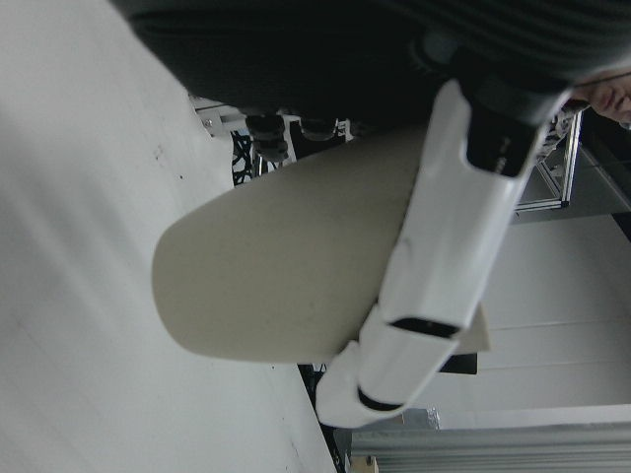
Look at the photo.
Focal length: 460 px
Question: Of the surface at <313, 102> and the surface at <611, 440>, which has the smaller depth?
(1) the surface at <611, 440>
(2) the surface at <313, 102>
Answer: 2

Question: Of the surface at <181, 329> and the surface at <356, 103>, which has the smaller depth?
(1) the surface at <356, 103>
(2) the surface at <181, 329>
Answer: 1

Question: Of the surface at <75, 347> and the surface at <449, 243>, which has the smaller depth?
(1) the surface at <75, 347>
(2) the surface at <449, 243>
Answer: 2

Question: What depth would a depth sensor at the camera report for the surface at <34, 385>?
(1) 0.124 m
(2) 0.258 m
Answer: 2

Question: how far apart the surface at <356, 103> and the surface at <313, 102>
Answer: 0.009 m

Question: I need the actual distance from the surface at <449, 243> to the surface at <34, 385>, not the on-screen one.
(1) 0.422 m
(2) 0.268 m
(3) 0.667 m
(4) 1.052 m
Answer: 2

